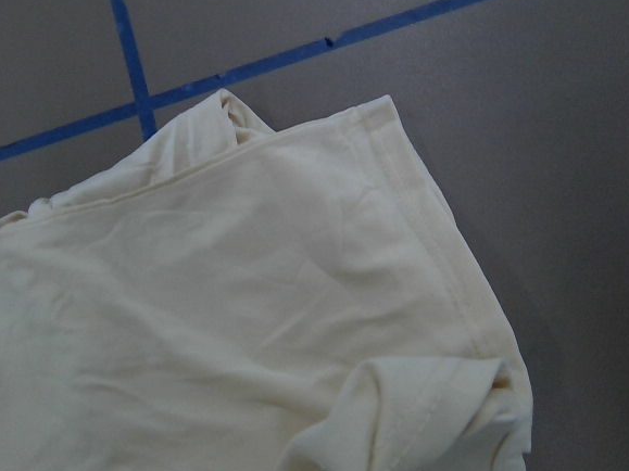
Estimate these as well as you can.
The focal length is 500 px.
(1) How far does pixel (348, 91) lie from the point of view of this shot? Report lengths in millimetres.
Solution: Roughly 316 mm from the viewpoint.
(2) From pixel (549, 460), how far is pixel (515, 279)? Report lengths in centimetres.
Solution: Just about 9.5 cm.
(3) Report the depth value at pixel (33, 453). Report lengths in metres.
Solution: About 0.282 m from the camera.
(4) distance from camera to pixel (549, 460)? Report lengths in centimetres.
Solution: I'd estimate 26.2 cm.
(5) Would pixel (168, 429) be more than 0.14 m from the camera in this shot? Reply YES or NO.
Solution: YES
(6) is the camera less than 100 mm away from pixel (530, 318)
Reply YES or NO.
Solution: NO
